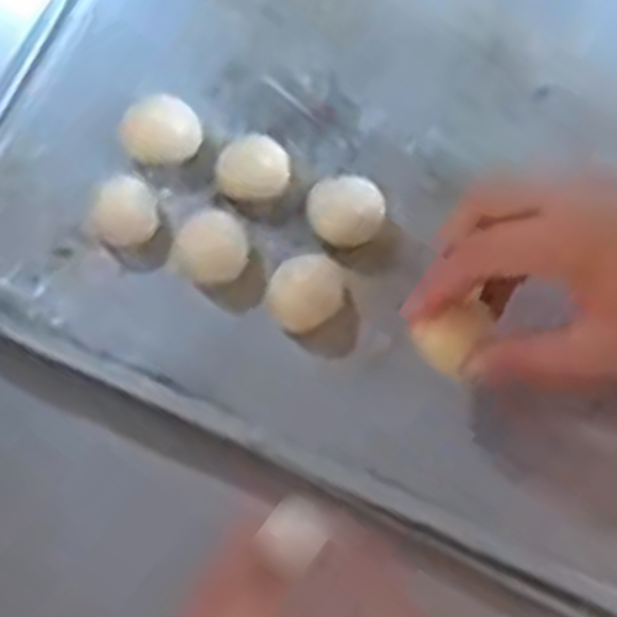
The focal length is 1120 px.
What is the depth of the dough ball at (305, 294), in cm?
56.8
